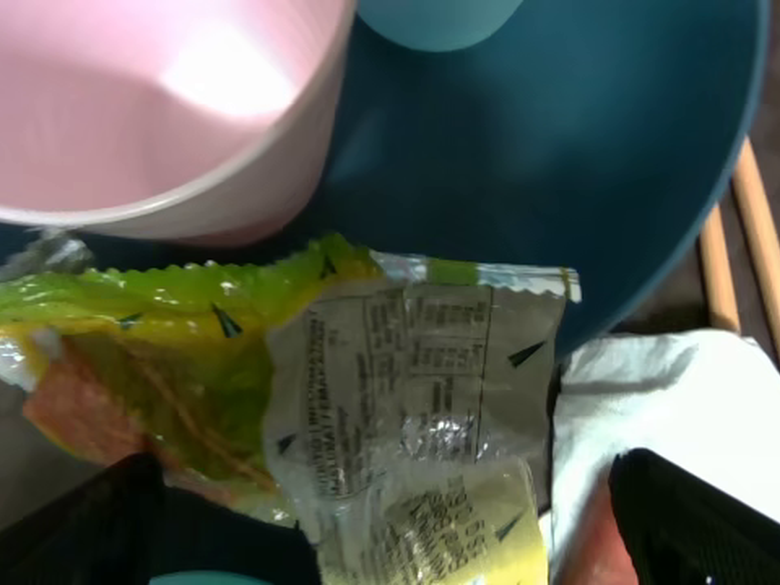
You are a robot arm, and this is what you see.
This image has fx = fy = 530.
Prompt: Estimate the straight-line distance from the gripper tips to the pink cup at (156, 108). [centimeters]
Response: It measures 12.3 centimeters.

